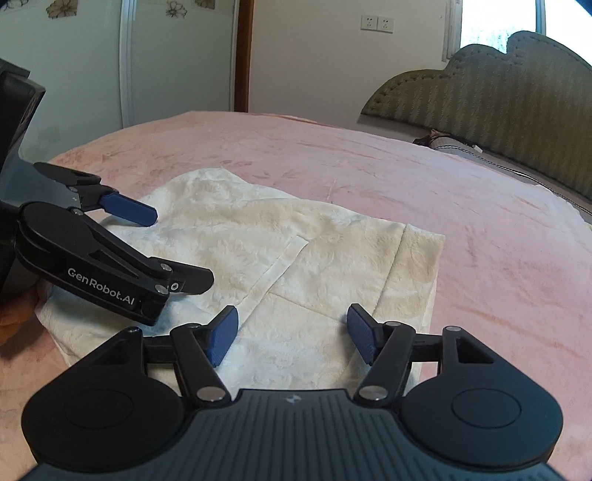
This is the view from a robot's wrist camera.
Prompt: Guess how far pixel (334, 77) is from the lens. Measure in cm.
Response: 134.4 centimeters

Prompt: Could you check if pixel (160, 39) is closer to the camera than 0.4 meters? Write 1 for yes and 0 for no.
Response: 0

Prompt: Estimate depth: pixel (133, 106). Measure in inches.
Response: 37.6 inches

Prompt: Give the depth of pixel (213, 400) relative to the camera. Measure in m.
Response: 0.057 meters

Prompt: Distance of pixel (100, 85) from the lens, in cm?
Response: 75.1 centimeters

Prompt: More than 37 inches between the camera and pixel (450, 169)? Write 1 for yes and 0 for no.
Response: 0

